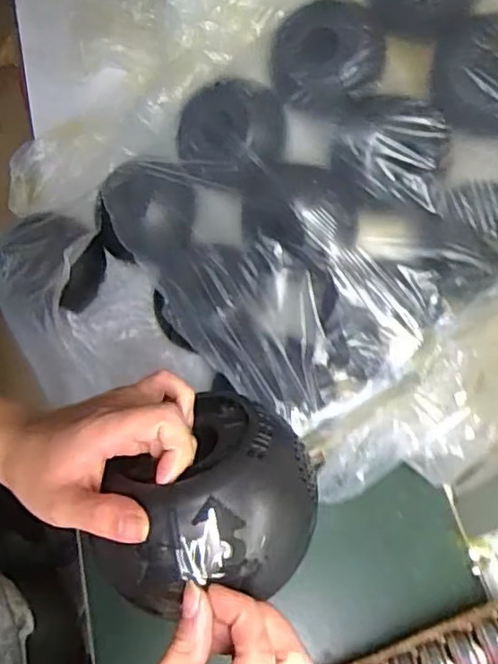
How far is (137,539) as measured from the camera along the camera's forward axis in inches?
11.76

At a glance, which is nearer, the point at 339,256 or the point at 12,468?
the point at 12,468

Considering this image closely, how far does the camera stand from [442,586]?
0.641 meters

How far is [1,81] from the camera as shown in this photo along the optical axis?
1874mm

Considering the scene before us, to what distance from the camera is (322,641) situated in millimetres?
646

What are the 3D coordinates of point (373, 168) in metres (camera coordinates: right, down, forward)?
(0.127, -0.167, 0.597)

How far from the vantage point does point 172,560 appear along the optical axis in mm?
302

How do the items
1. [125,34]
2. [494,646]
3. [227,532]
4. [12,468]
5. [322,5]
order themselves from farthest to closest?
[125,34] > [322,5] > [494,646] > [12,468] > [227,532]

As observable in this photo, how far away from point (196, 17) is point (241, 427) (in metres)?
0.584

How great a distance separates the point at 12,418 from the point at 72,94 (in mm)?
675

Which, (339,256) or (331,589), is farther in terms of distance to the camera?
(331,589)

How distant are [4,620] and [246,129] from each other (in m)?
0.492

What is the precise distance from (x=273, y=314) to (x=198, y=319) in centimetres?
8.3

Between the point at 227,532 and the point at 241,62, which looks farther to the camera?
the point at 241,62

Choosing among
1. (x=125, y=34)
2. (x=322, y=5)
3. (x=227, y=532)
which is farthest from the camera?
(x=125, y=34)

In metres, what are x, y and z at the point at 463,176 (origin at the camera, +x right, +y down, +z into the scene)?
(0.231, -0.169, 0.636)

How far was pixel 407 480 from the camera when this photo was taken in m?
0.676

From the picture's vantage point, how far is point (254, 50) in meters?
0.667

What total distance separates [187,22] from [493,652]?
757mm

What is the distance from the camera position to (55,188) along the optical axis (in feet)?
2.537

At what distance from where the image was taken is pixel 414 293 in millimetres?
585

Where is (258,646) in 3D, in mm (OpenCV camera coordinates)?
(4, 140, 277)

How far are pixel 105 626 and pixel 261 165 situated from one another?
49.3 centimetres
